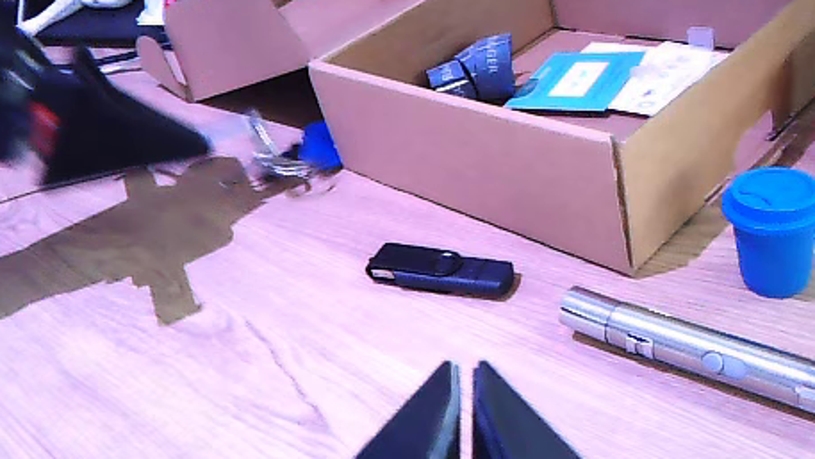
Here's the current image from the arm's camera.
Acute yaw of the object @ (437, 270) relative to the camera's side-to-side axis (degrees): 30
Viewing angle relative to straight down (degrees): 55
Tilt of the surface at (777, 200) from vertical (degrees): 88
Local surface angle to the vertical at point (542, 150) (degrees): 1
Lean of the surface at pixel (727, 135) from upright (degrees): 0
